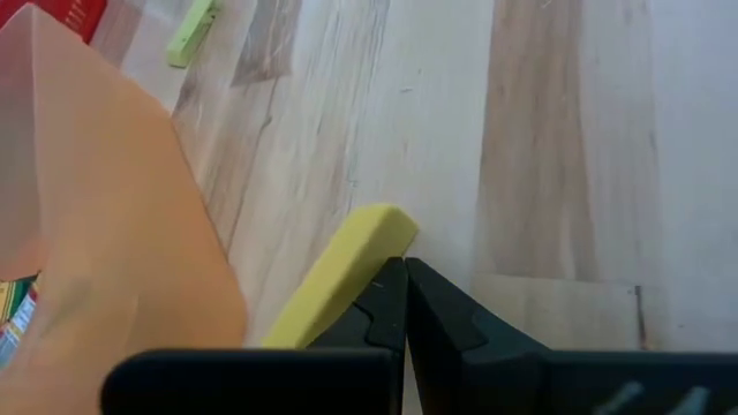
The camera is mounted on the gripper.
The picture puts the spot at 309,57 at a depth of 17.1 cm.
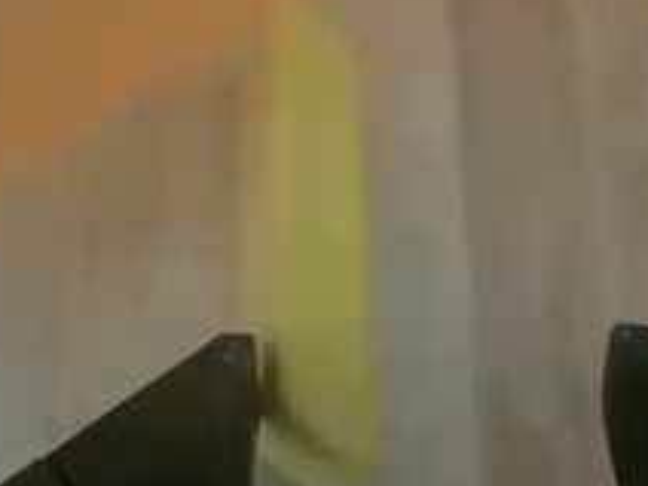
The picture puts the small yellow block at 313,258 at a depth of 12.7 cm.
